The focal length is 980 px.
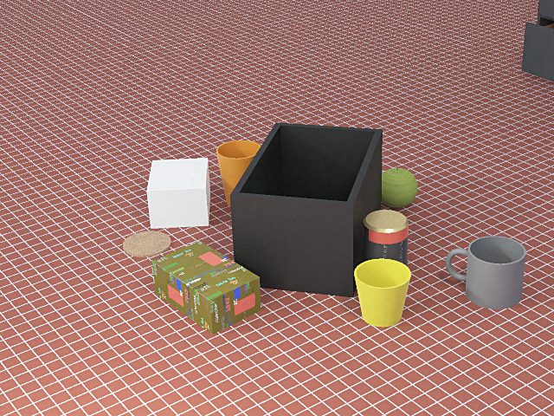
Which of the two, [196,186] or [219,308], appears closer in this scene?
[219,308]

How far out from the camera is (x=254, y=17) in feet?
9.782

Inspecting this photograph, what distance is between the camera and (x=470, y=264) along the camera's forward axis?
1556 mm

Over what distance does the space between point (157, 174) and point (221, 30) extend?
1.126 meters

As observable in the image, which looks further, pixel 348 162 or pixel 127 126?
pixel 127 126

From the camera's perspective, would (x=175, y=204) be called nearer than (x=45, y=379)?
No

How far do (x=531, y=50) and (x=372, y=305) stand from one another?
3.831ft

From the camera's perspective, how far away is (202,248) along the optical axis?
1.634 meters

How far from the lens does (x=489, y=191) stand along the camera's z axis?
6.280ft

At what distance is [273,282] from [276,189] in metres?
0.253

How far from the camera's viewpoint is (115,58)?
106.13 inches

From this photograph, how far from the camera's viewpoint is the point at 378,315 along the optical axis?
1.513m

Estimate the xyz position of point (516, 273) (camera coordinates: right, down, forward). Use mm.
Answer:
(375, 102, 1534)

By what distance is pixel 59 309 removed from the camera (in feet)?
5.257

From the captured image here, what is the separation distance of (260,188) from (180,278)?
0.805 feet

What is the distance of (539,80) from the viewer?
95.82 inches

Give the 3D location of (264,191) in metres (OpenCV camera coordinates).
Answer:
(-0.022, -0.030, 1.737)

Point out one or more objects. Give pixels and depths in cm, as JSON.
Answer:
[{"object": "mug", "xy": [490, 276], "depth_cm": 153.3}]
